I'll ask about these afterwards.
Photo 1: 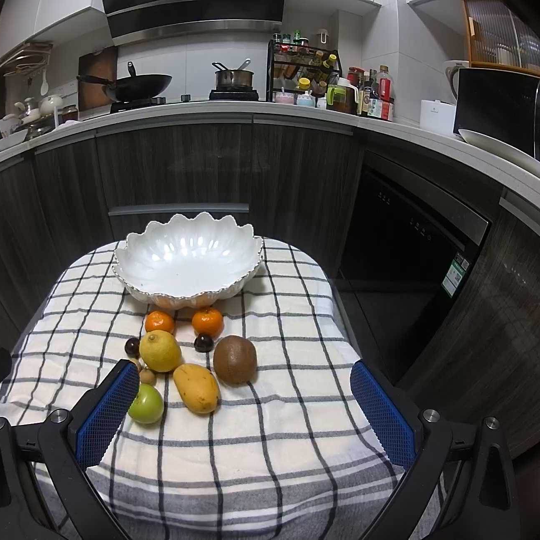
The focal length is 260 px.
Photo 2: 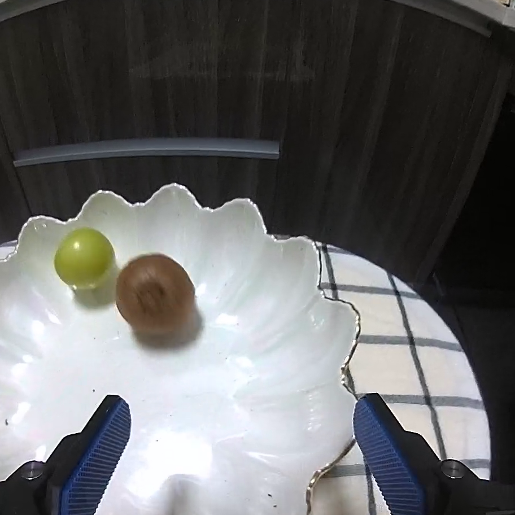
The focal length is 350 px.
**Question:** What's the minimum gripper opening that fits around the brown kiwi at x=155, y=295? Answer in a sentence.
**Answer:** The brown kiwi at x=155, y=295 is approximately 54 mm in width.

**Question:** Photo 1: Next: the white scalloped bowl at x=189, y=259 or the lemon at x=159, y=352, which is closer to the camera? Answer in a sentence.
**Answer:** Out of the white scalloped bowl at x=189, y=259 and the lemon at x=159, y=352, closest to the camera is the lemon.

